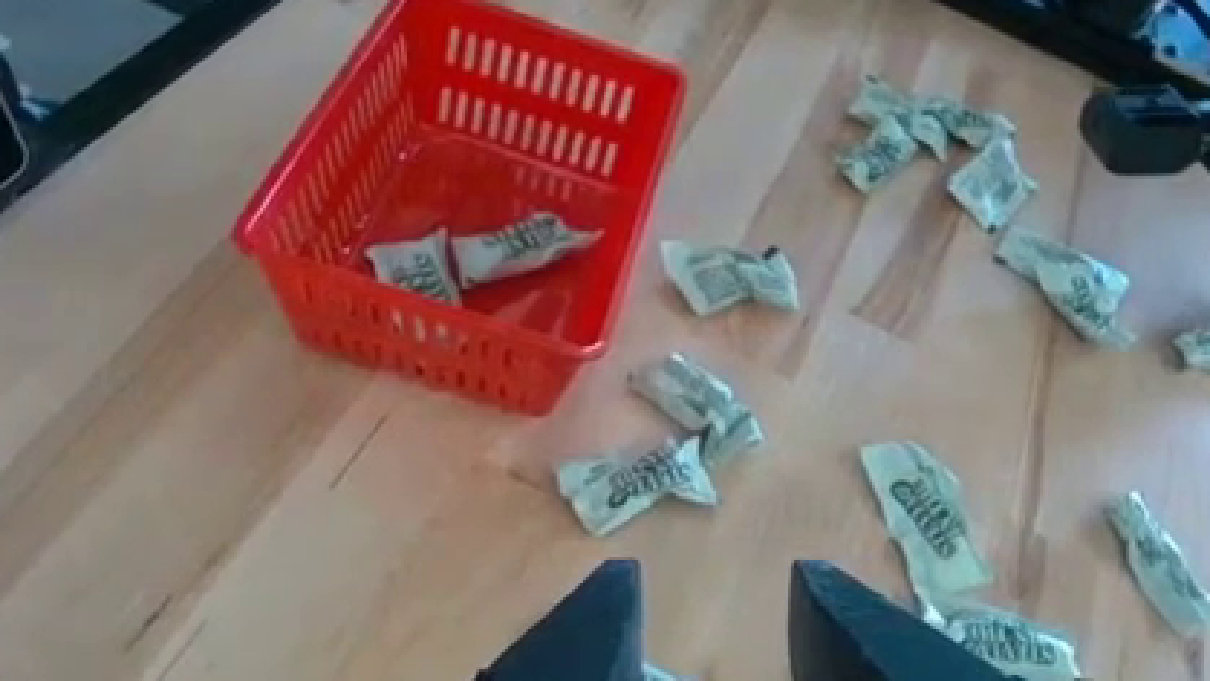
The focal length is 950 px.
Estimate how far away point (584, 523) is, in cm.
30.4
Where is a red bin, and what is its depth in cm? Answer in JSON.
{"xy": [489, 119], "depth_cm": 38.2}
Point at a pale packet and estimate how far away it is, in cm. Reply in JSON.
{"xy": [913, 483], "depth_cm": 34.4}
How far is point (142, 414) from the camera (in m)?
0.292
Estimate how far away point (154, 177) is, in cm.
34.3
